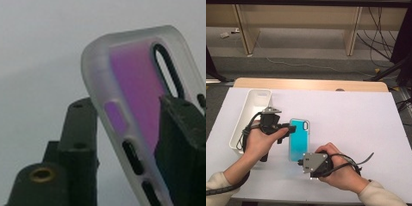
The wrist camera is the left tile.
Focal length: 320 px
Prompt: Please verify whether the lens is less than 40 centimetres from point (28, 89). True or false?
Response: True.

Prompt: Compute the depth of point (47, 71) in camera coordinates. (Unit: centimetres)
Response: 24.8 centimetres.

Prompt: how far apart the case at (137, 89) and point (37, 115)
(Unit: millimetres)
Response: 118 millimetres.

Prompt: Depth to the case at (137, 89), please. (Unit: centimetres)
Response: 12.4 centimetres.

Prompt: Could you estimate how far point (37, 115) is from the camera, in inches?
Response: 8.9 inches.

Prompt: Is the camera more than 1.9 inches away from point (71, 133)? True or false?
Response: True.

